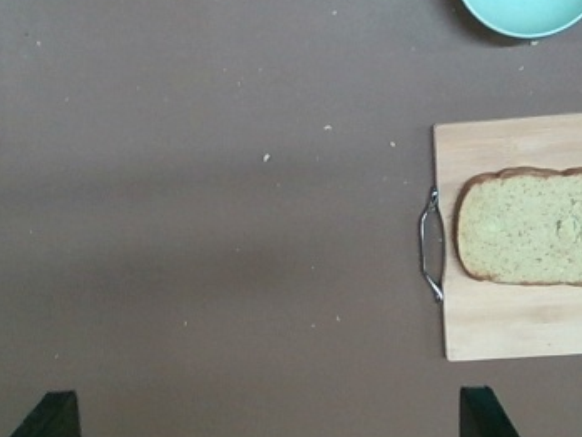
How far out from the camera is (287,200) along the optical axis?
2.089 feet

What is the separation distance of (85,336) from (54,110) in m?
0.235

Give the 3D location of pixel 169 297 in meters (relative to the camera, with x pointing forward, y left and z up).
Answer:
(0.672, 0.124, -0.080)

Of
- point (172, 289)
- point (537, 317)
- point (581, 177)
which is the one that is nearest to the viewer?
point (581, 177)

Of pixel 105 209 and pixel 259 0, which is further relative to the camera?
pixel 105 209

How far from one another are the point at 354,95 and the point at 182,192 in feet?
0.636

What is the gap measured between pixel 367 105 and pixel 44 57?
1.043ft

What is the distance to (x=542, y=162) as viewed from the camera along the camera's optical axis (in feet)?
1.945

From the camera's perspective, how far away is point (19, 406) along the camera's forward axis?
71.8cm

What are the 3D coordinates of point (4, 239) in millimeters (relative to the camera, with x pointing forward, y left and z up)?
(673, 293, -20)

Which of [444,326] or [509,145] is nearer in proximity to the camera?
[509,145]

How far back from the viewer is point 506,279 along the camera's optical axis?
2.037ft

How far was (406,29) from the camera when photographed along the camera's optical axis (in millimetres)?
588

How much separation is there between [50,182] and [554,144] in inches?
19.35

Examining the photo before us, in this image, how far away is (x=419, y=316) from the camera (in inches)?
25.69

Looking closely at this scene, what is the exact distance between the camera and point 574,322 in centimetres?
62.6

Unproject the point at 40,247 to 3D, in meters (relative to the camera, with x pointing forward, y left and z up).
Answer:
(0.672, 0.255, -0.029)

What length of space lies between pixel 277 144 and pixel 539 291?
290mm

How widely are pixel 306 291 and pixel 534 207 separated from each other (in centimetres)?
23.6

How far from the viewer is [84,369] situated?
27.56 inches

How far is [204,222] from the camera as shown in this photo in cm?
65.0

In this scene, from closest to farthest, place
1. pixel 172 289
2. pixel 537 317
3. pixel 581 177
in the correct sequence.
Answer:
pixel 581 177
pixel 537 317
pixel 172 289

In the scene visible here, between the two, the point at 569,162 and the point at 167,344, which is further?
the point at 167,344
